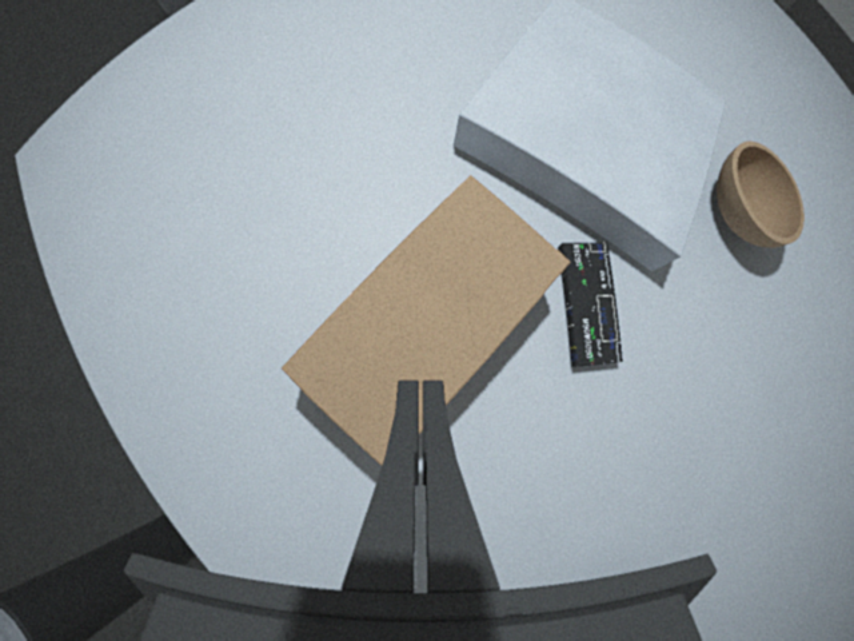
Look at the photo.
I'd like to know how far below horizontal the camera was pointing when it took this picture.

81 degrees.

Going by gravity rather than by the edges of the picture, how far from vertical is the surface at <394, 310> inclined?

90 degrees.

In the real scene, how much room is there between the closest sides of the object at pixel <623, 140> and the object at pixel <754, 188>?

1.4 centimeters.

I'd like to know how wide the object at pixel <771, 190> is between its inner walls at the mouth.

7.7 centimeters.

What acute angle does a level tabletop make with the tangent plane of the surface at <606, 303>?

0 degrees.

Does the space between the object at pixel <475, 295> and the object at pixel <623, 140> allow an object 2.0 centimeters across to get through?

Yes.

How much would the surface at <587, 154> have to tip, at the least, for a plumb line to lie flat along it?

90 degrees.

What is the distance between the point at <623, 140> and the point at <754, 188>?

15.6 centimeters.

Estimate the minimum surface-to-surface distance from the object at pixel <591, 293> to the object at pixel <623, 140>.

0.7 centimeters.

